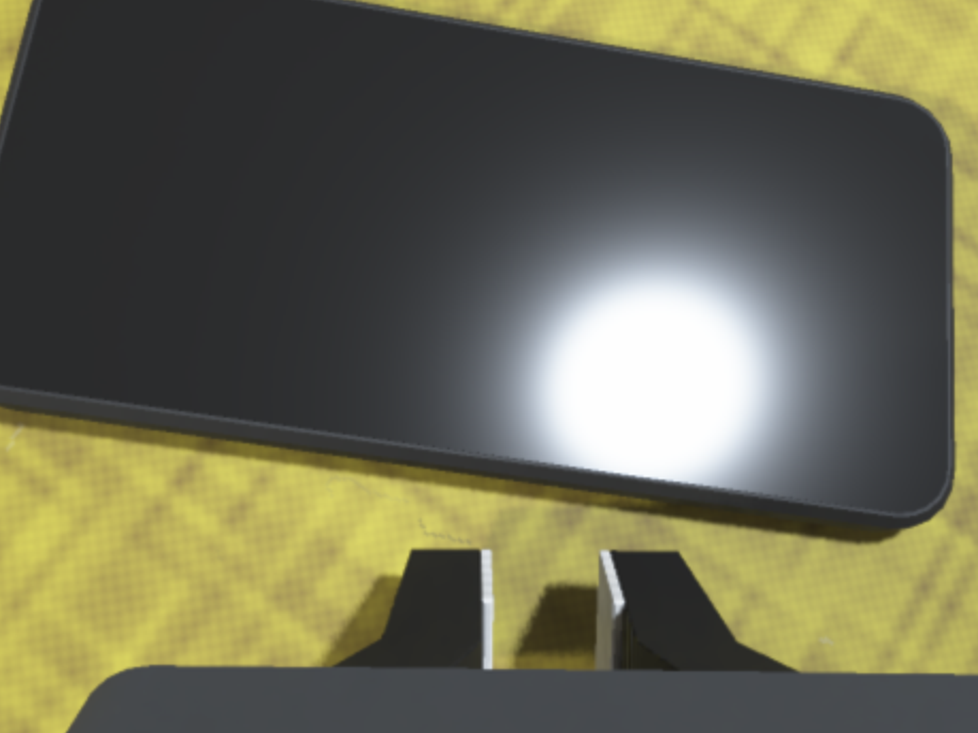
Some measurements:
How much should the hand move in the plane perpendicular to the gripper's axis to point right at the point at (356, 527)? left: 1.0 inches, then up: 0.3 inches
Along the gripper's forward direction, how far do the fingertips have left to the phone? 0.9 inches
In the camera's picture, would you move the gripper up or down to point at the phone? up
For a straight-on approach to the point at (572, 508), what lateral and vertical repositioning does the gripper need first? right: 0.2 inches, then up: 0.3 inches
